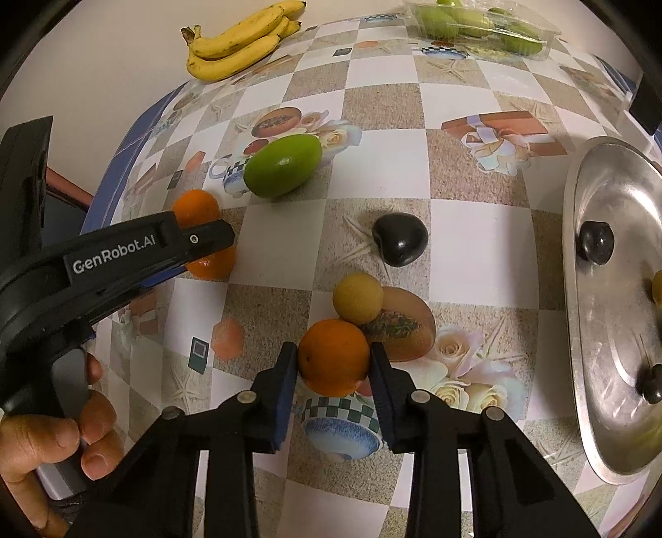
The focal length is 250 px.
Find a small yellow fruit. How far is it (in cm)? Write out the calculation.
Location: (357, 298)
Endpoints: (335, 286), (381, 309)
Size in the image = √((381 - 335)² + (309 - 286)²) = 51 px
Physical size ≈ 2.5 cm
Distance from the camera = focal length · physical size / size in the image = 250 · 2.5 / 51 = 12.3 cm
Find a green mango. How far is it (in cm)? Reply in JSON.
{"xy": [284, 165], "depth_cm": 14.2}
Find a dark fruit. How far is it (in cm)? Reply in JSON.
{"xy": [399, 244], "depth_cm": 11.5}
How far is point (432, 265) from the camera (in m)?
0.127
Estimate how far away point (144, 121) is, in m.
0.377
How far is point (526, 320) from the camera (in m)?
0.103
